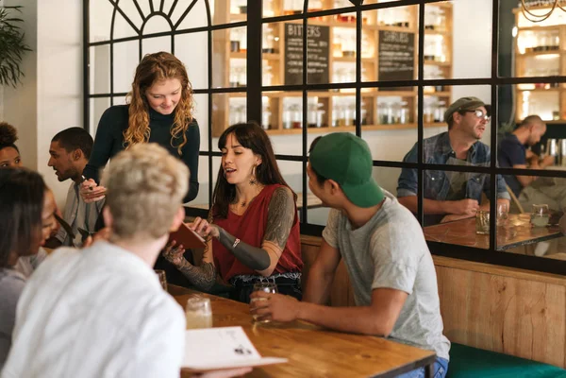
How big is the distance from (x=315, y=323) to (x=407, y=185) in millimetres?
1273

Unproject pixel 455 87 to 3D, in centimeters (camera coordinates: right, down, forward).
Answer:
(72, -42, 320)

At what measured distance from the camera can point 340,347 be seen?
210 centimetres

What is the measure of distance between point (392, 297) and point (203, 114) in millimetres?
2575

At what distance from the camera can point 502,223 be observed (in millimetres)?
3094

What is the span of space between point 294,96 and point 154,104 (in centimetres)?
79

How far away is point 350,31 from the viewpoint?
3.68m

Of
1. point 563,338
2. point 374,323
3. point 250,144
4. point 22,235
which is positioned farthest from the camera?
point 250,144

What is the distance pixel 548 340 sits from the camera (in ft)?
9.15

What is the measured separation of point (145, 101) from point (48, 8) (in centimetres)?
230

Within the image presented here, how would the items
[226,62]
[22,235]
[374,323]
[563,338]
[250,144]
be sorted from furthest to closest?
[226,62]
[250,144]
[563,338]
[374,323]
[22,235]

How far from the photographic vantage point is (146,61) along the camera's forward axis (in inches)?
133

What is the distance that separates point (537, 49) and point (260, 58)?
1.40 meters

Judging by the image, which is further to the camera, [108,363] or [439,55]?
[439,55]

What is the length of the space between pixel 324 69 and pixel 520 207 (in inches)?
50.2

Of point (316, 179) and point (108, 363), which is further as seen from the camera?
point (316, 179)

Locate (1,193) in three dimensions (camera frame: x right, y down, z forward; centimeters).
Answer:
(-66, 1, 180)

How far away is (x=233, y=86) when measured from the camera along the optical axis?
14.0 ft

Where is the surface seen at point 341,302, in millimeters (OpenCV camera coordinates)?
(262, 513, 3463)

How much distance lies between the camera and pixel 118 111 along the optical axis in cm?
357

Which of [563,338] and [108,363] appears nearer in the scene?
[108,363]

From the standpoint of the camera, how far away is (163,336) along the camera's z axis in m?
1.35

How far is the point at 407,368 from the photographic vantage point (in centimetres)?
198
